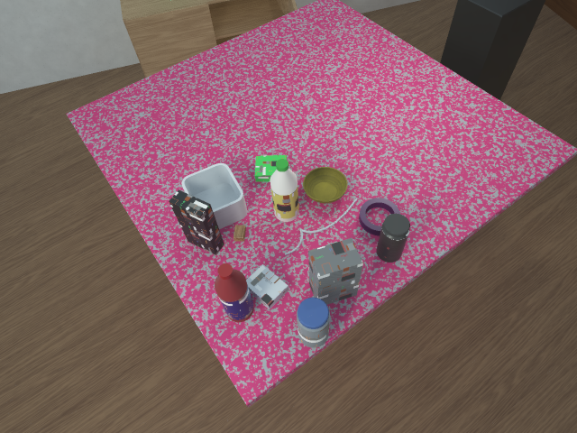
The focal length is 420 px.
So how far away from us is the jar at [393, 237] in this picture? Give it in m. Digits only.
0.952
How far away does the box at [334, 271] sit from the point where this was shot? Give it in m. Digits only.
0.860
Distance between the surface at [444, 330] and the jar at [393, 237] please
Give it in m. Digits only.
1.026
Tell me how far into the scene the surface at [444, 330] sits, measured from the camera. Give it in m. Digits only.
1.779
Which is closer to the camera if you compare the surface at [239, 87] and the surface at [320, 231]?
surface at [320, 231]
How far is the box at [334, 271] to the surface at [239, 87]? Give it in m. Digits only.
0.862
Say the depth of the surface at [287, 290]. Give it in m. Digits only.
1.011
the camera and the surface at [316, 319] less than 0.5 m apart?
no
